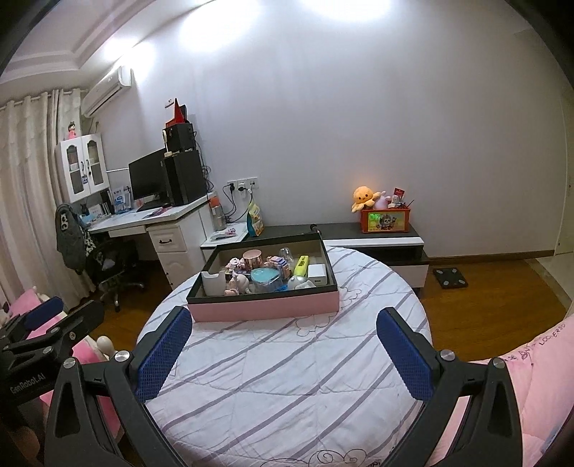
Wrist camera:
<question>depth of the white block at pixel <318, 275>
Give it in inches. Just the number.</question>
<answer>17.7</answer>
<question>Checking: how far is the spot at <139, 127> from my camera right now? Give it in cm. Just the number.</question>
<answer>156.8</answer>
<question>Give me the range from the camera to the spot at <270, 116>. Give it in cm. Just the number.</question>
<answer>136.4</answer>
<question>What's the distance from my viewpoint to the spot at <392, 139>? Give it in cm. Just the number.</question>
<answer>125.6</answer>
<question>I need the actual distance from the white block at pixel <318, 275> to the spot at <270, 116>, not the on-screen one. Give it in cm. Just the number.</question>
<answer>134.4</answer>
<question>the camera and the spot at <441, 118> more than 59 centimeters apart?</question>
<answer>Yes</answer>
